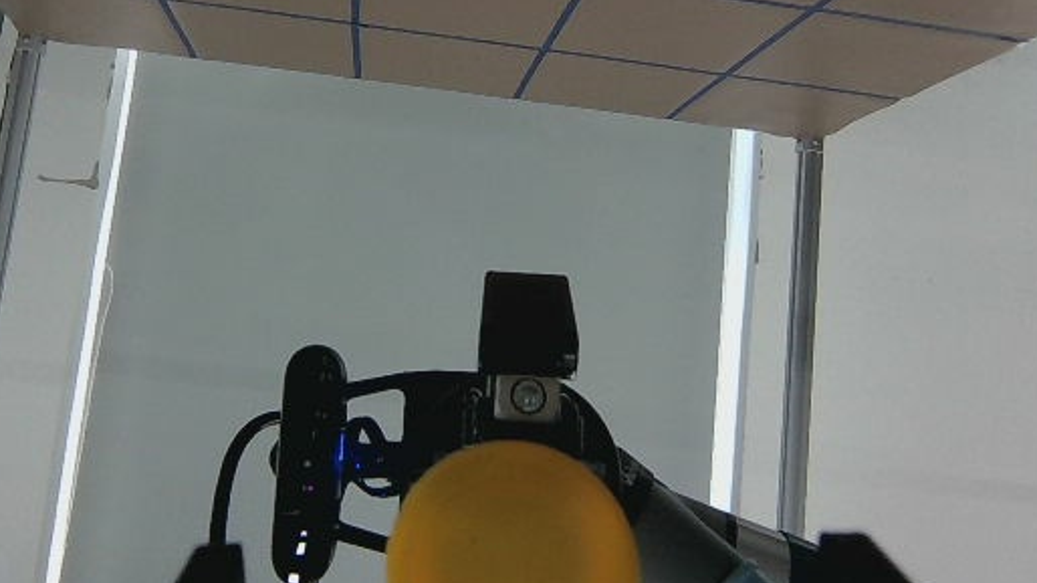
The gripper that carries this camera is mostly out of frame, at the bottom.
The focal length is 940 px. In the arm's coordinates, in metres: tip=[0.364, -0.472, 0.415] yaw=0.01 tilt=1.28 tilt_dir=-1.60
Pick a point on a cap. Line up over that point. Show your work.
Cap: at (513, 565)
Going straight down, the gripper lands: above the picture
Gap right in the picture ≈ 0.001 m
Gap up in the picture ≈ -0.033 m
Picture right, in the arm's axes = (cos(yaw), sin(yaw)) = (cos(0.01), sin(0.01)) = (1.000, 0.010)
Picture up, in the arm's axes = (-sin(yaw), cos(yaw)) = (-0.010, 1.000)
Move = gap right × picture right + gap up × picture up = 0.001 × (1.000, 0.010) + (-0.033) × (-0.010, 1.000) = (0.001, -0.033) m
New position = tip + move = (0.364, -0.472) + (0.001, -0.033) = (0.365, -0.505) m
Length of the move = √(0.001² + (-0.033)²) = 0.033 m
Lined up to begin with (within 0.02 m)? 0.033 ≥ 0.02, so no
